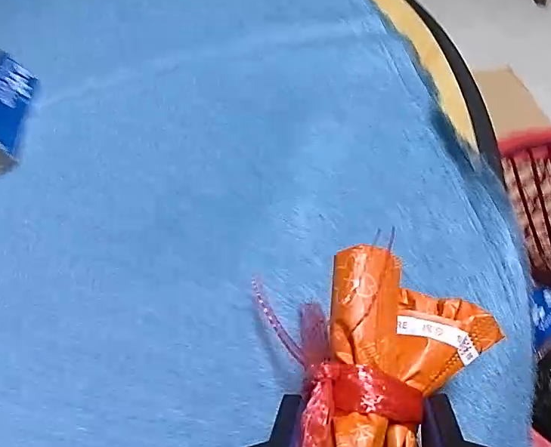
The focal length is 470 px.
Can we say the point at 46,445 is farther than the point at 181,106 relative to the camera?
No

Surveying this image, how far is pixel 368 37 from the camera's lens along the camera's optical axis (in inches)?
10.60

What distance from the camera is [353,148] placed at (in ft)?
0.692

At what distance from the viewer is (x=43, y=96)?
287 millimetres

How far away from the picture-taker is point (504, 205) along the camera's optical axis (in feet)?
0.589

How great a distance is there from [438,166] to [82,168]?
179 mm

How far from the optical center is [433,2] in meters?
1.502

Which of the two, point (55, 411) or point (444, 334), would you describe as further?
point (55, 411)

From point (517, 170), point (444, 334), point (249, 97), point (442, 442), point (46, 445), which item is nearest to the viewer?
point (442, 442)

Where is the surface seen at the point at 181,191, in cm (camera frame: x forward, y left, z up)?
(21.0, 4.3, 1.5)

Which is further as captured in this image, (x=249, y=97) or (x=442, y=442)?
(x=249, y=97)

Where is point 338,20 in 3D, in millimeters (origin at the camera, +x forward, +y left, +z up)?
(287, -36, 136)

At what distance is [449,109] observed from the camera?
0.220 metres

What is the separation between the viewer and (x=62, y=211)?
0.708ft

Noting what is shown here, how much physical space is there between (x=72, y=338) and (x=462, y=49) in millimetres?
1433

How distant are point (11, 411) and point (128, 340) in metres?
0.063

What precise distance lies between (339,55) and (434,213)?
125 millimetres

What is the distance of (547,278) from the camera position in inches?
11.48

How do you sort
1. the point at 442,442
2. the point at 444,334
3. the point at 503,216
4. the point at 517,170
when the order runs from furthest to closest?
the point at 517,170 → the point at 503,216 → the point at 444,334 → the point at 442,442

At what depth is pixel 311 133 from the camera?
221mm

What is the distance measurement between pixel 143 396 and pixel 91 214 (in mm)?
96

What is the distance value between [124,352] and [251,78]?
16.2cm

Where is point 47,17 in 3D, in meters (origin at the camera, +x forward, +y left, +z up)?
(0.381, 0.227, 0.203)
